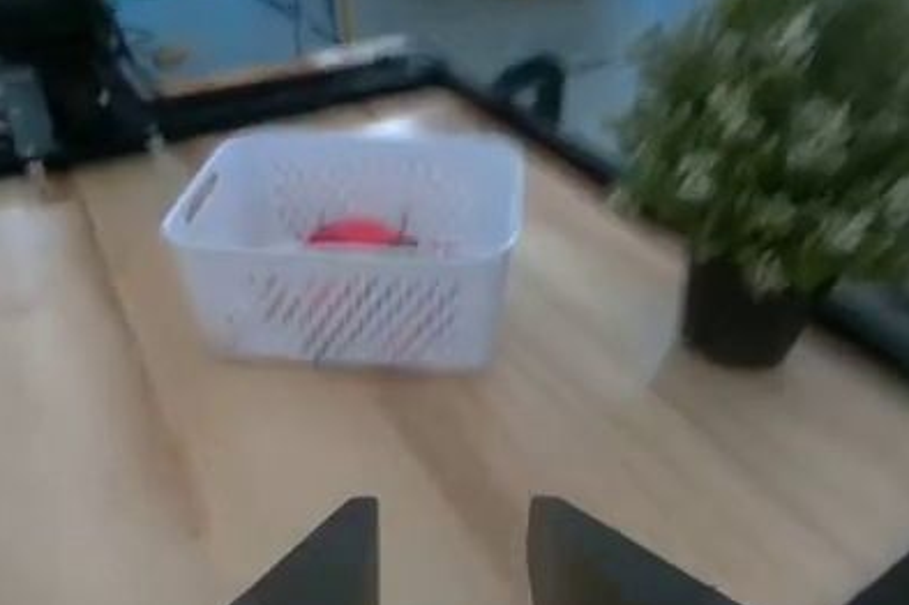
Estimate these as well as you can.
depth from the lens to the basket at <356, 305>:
41 centimeters
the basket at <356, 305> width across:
18 centimeters
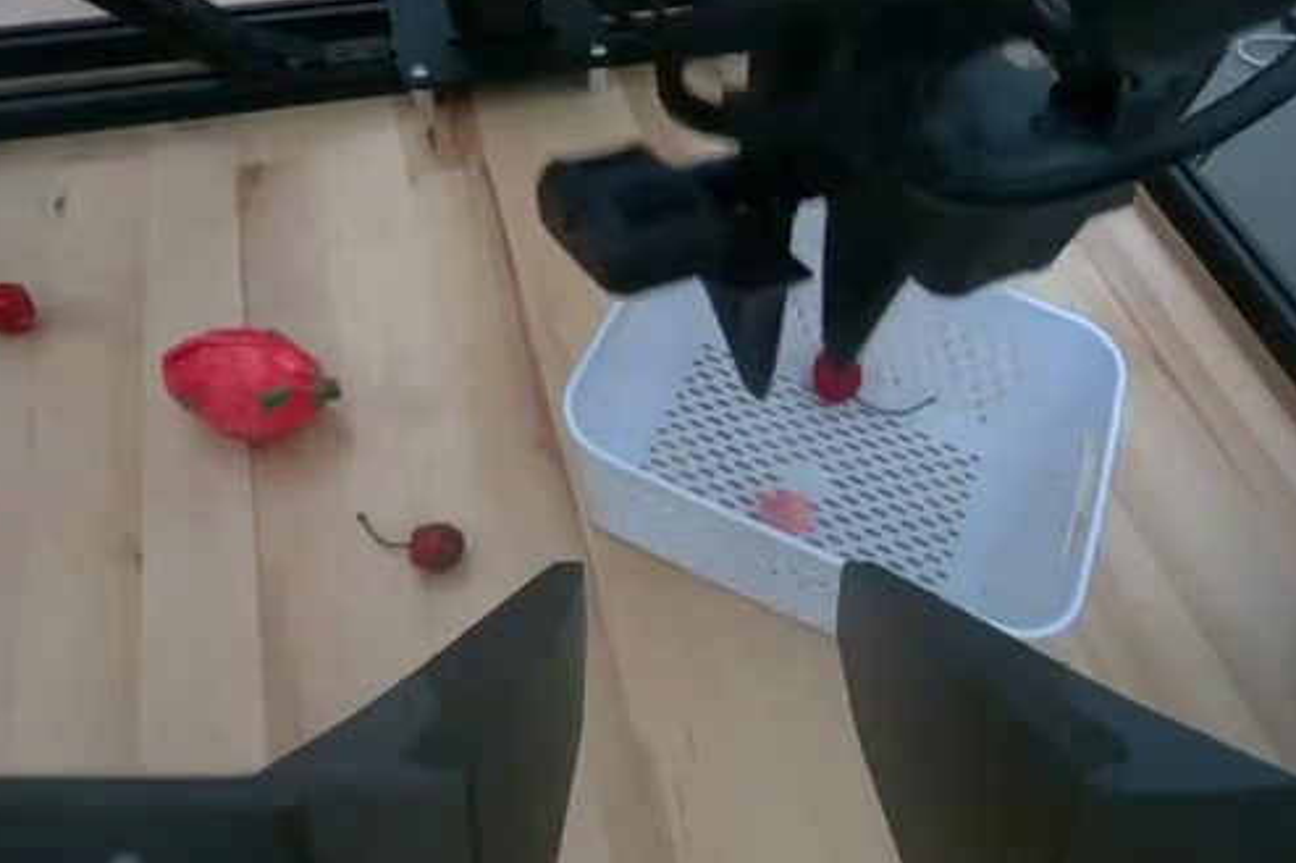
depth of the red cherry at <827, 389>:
41 centimeters
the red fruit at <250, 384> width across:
5 centimeters
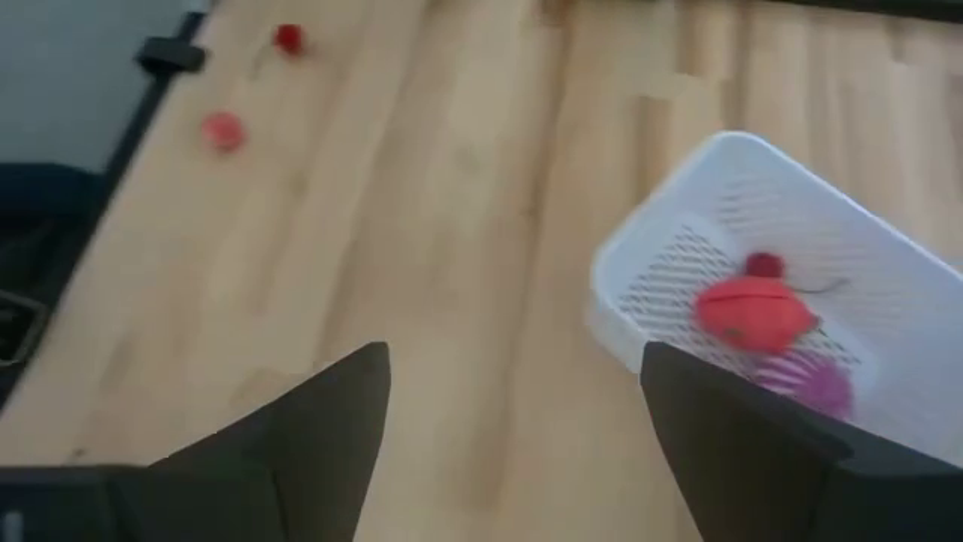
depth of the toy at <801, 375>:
28 centimeters
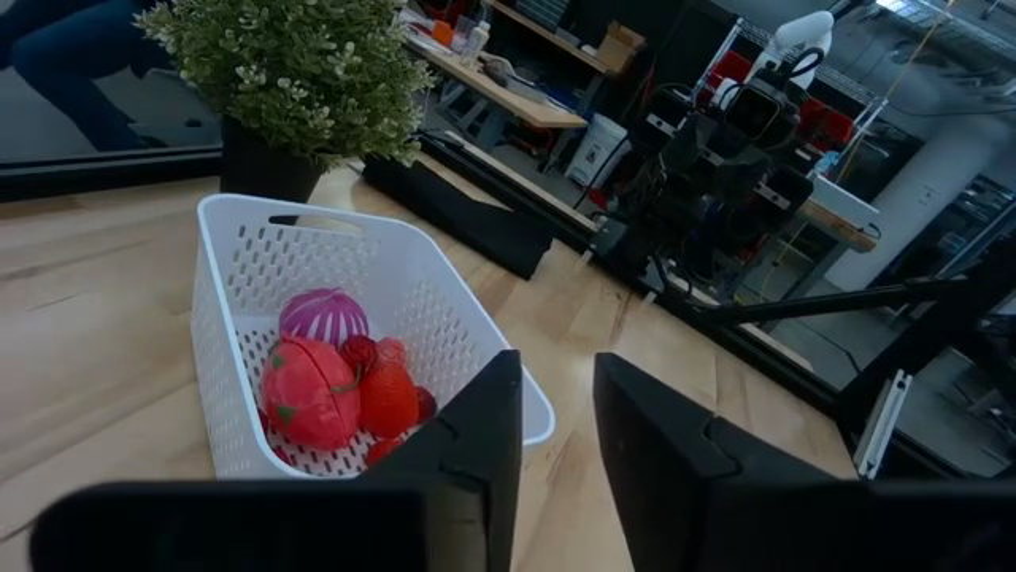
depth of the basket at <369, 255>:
36 centimeters
